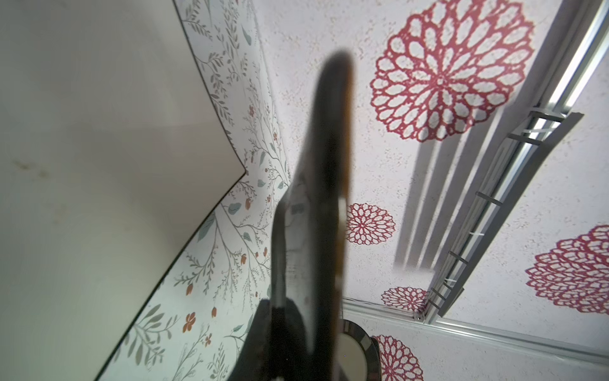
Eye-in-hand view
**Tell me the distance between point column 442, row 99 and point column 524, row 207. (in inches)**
Around 12 in, point to point.

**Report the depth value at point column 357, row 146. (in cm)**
It's 46 cm away.

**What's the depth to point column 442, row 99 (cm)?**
It's about 36 cm away.

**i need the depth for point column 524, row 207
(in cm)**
Close to 44 cm.

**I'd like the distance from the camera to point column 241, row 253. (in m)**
Maybe 0.30 m.

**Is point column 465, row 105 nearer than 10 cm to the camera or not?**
no

